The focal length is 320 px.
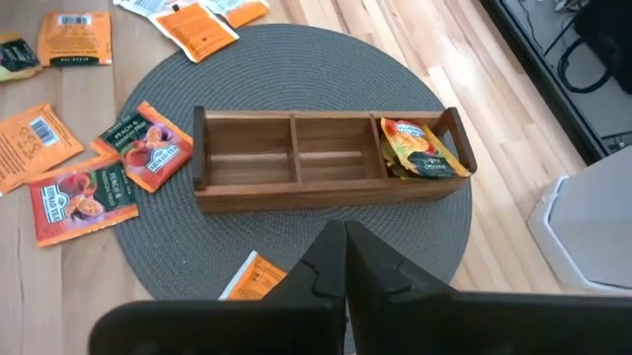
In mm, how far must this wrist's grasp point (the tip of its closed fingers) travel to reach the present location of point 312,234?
193

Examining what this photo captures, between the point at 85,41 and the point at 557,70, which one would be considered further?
the point at 557,70

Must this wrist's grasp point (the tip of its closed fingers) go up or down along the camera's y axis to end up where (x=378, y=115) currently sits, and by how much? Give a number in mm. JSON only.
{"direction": "up", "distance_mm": 80}

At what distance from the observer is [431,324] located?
4.5 cm

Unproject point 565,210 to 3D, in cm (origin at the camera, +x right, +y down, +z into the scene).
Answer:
(25.0, 3.0, 31.5)

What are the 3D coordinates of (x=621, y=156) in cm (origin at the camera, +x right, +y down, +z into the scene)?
(27.0, -2.1, 27.8)

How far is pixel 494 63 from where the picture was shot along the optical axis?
448mm

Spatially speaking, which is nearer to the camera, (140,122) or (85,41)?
(140,122)

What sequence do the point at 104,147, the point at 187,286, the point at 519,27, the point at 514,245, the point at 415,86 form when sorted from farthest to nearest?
the point at 519,27, the point at 415,86, the point at 514,245, the point at 104,147, the point at 187,286

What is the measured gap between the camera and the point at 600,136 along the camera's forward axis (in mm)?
422

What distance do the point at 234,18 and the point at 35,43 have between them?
0.209 metres

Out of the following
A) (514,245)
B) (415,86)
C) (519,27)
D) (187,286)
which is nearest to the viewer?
(187,286)

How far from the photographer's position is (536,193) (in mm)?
367

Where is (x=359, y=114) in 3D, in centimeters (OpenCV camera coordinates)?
(4.3, -6.1, 30.1)

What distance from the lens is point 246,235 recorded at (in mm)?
288

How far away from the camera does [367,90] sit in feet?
1.255

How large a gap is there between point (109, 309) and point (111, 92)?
0.210 metres

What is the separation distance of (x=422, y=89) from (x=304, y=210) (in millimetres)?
223

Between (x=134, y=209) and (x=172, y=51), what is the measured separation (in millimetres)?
188

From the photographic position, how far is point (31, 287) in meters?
0.244

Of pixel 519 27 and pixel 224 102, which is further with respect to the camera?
pixel 519 27

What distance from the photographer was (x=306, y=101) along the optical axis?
360 millimetres

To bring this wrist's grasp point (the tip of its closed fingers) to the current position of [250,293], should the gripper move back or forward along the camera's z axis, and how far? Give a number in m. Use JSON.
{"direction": "forward", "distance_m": 0.153}

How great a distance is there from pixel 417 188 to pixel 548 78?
11.93 inches

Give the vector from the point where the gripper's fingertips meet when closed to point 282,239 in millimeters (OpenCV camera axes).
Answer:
(-38, 36, 183)

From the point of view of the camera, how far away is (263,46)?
0.382 metres

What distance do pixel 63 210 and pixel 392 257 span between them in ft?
0.972
